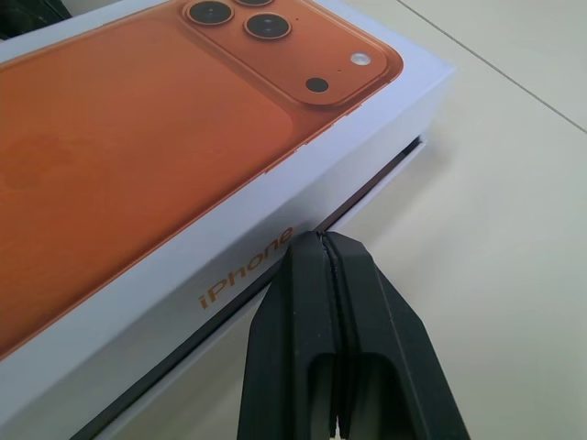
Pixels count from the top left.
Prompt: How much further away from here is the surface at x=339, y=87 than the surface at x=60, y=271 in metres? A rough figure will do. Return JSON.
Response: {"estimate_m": 0.03}

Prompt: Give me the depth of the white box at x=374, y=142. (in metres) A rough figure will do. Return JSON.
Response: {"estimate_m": 0.10}

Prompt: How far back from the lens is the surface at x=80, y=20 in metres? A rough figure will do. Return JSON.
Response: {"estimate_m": 0.11}

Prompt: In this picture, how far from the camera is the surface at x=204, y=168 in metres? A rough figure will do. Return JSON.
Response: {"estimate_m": 0.09}

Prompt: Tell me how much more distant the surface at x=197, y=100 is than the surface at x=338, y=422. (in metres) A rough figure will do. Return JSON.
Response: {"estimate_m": 0.03}

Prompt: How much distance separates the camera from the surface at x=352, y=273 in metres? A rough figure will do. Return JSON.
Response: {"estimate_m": 0.07}

